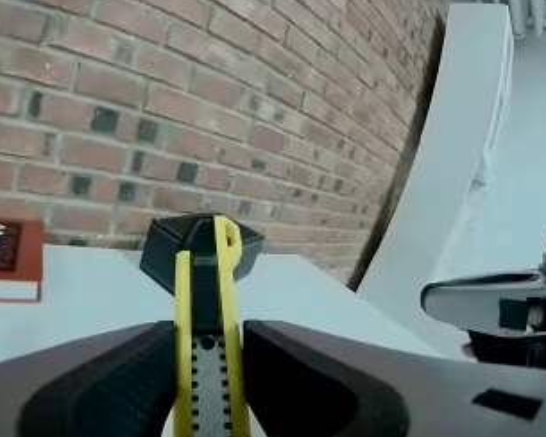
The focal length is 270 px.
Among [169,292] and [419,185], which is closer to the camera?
[169,292]

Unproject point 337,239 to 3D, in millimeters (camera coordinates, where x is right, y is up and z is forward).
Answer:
(234, -75, 1008)

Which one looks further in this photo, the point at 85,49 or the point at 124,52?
the point at 124,52

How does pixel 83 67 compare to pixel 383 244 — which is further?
pixel 383 244

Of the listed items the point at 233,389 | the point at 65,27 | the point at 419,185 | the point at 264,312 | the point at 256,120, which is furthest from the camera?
the point at 419,185

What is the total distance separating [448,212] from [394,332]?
0.63 metres

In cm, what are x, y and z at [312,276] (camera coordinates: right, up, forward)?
(10.0, -14.5, 69.0)

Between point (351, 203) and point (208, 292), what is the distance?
3.005 ft

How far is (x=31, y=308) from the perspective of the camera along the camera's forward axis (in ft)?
0.75

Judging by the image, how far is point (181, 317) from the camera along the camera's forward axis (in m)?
0.11

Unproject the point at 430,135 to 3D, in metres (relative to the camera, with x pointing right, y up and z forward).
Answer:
(0.642, 0.313, 1.034)

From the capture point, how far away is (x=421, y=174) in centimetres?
105.3

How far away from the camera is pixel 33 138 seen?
282 mm

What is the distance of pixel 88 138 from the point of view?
0.34m

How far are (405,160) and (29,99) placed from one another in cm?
131.6

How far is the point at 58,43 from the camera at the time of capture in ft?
0.83

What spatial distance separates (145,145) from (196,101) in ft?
0.41

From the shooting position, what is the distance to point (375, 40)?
0.73 metres

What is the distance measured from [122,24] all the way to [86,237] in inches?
14.49

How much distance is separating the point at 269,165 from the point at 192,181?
0.20 m

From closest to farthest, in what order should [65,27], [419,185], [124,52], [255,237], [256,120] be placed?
[65,27] → [124,52] → [255,237] → [256,120] → [419,185]

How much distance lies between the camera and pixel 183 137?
0.46 metres

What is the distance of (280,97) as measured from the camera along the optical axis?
1.881 ft
